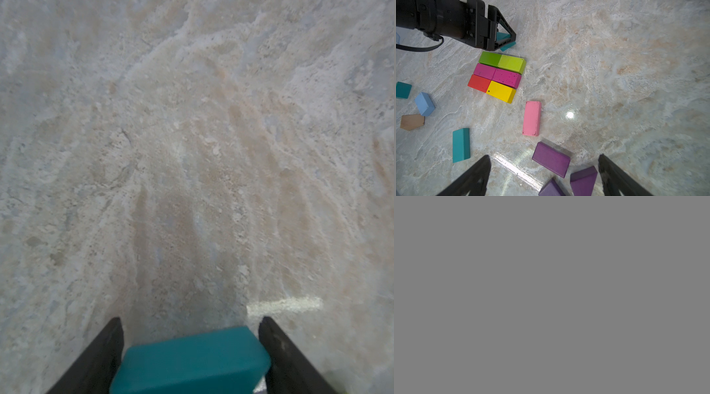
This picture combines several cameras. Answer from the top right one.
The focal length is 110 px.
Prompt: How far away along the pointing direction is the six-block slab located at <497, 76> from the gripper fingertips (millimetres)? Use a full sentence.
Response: Along the gripper's pointing direction, the six-block slab located at <497, 76> lies ahead of the fingertips by 177 mm.

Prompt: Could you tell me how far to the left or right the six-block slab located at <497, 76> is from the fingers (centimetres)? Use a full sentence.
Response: The side-to-side move that centers the gripper on the six-block slab located at <497, 76> is 11.0 cm to the left.

